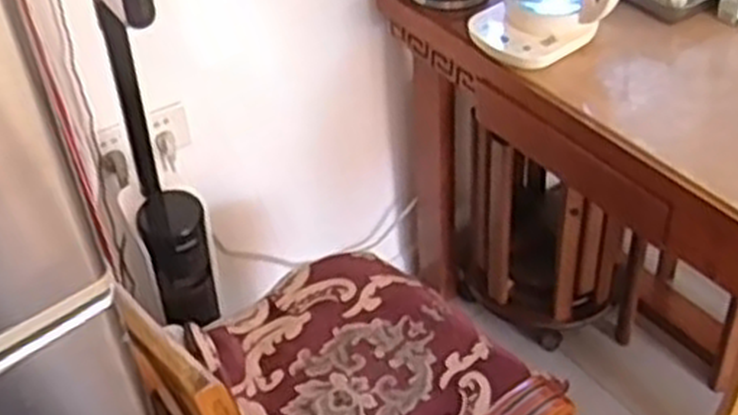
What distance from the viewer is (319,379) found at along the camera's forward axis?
136.4 cm

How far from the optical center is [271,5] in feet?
5.066

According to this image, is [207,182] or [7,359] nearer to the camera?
[7,359]

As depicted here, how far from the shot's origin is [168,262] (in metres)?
1.439

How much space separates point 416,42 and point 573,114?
41.3 centimetres

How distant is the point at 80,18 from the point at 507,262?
98.5 centimetres

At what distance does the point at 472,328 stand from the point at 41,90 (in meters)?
0.914

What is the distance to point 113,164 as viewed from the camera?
1535 millimetres

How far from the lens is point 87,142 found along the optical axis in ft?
4.890

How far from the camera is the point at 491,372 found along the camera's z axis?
1.349 meters

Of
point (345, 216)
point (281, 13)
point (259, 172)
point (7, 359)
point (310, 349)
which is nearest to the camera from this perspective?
point (7, 359)

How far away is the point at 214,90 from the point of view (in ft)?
5.284

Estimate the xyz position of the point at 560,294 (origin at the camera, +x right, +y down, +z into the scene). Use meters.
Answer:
(0.411, 0.186, 1.951)

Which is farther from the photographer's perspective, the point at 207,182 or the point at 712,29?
the point at 207,182

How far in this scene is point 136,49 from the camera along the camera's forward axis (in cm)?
152.5

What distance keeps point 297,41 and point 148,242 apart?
439 mm

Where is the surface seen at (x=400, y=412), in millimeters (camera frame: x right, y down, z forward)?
(47, 287, 1329)

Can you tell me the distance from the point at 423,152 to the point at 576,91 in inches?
22.20

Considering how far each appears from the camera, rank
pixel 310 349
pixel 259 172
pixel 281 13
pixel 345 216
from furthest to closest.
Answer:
pixel 345 216 → pixel 259 172 → pixel 281 13 → pixel 310 349

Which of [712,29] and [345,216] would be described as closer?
[712,29]

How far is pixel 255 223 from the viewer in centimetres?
182.9

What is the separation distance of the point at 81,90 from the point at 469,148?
0.747m

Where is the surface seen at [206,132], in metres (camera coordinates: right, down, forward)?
(-0.280, -0.134, 1.650)
